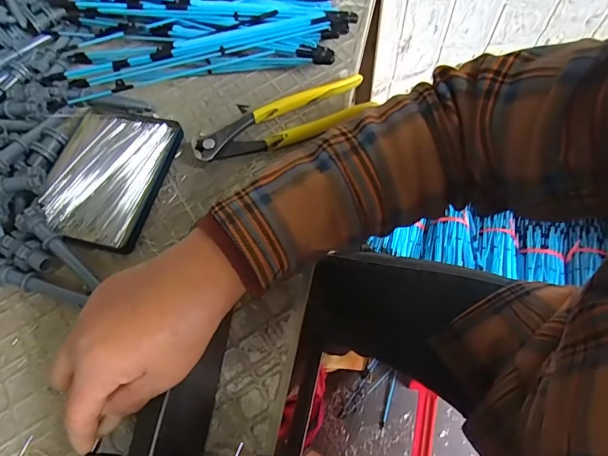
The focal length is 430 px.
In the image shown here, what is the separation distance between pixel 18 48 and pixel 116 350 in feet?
1.260

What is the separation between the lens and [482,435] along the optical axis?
39.9 centimetres

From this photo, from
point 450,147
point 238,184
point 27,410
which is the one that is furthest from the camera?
point 238,184

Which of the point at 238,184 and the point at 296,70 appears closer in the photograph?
the point at 238,184

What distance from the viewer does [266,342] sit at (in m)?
0.309

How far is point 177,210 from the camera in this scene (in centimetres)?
36.1

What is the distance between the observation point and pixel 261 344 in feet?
1.012

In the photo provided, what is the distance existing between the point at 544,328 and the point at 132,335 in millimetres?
379

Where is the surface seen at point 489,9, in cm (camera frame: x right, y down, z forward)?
(30.3, -35.8, 70.9)

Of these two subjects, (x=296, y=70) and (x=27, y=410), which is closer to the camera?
(x=27, y=410)

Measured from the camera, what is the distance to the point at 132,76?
41.0 centimetres

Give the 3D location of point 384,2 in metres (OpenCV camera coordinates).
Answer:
(0.138, -0.389, 0.746)

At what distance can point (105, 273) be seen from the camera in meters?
0.338

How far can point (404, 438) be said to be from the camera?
0.960 metres

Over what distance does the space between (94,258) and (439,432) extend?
88.0cm

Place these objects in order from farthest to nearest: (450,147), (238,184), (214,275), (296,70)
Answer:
(296,70)
(238,184)
(450,147)
(214,275)

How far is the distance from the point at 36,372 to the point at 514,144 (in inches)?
13.77

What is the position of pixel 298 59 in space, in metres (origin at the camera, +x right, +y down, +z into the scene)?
(-0.005, -0.154, 0.394)

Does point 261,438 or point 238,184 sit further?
point 238,184

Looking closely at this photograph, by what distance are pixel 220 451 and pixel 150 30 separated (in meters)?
0.381

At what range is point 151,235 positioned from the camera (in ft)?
1.151

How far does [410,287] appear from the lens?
1.556ft

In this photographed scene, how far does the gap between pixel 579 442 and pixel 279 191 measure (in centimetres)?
20.5
